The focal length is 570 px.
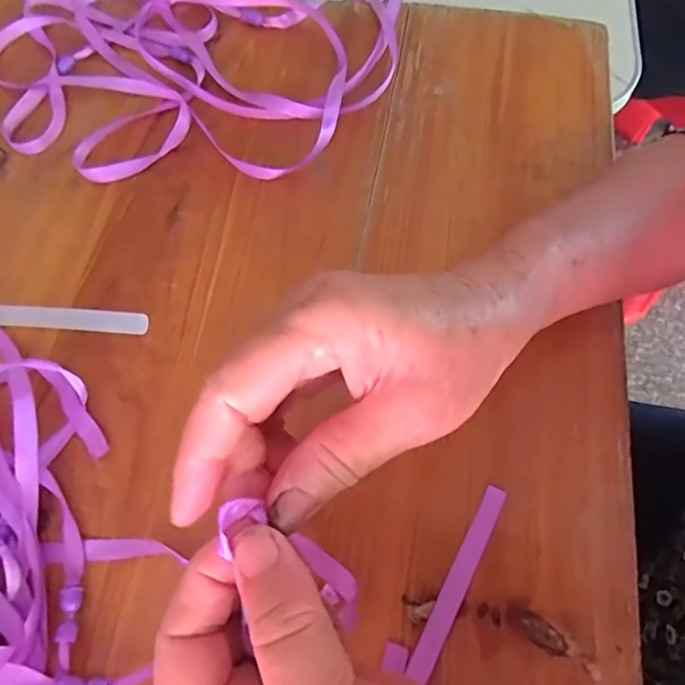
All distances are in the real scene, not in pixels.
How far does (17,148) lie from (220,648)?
347 millimetres

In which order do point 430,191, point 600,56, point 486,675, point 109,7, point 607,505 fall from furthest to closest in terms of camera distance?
point 109,7
point 600,56
point 430,191
point 607,505
point 486,675

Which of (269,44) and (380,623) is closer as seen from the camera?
(380,623)

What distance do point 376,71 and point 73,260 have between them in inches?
9.09

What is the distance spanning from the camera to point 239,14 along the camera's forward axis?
417 millimetres

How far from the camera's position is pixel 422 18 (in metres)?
0.40

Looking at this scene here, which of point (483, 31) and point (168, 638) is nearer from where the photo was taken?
point (168, 638)

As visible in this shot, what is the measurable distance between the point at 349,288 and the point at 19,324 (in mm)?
229

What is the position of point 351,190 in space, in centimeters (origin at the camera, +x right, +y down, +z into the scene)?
(0.5, -9.4, 34.7)

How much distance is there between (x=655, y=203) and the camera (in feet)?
0.91

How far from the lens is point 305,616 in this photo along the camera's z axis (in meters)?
0.16

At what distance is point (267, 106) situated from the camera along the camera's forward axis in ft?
1.20

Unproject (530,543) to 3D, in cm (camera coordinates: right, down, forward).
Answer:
(8.6, 9.2, 26.1)

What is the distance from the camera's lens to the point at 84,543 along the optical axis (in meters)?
0.27

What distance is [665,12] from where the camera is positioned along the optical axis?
2.299ft

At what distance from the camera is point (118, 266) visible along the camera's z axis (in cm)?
33.3

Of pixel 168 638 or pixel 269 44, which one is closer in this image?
pixel 168 638

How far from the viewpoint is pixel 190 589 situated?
172mm

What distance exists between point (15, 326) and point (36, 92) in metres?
0.18

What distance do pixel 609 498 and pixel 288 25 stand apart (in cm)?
37.6

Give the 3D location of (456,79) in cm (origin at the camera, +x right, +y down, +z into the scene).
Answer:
(7.7, -17.7, 37.7)

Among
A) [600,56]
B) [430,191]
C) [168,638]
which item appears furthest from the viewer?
[600,56]

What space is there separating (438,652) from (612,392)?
0.506 feet
